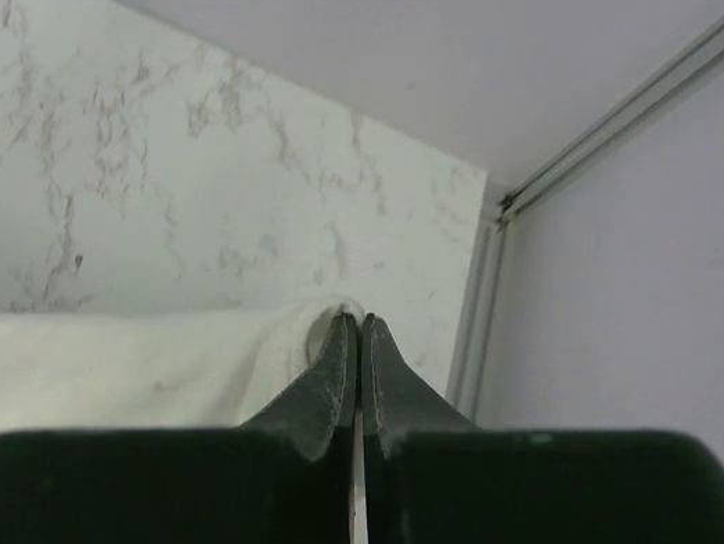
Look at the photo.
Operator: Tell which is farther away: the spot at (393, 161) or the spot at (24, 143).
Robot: The spot at (393, 161) is the more distant one.
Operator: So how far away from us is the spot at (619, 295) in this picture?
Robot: About 50.0 cm.
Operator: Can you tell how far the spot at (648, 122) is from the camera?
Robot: The spot at (648, 122) sits about 54.6 cm away.
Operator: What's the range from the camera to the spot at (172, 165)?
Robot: Estimated at 58.9 cm.
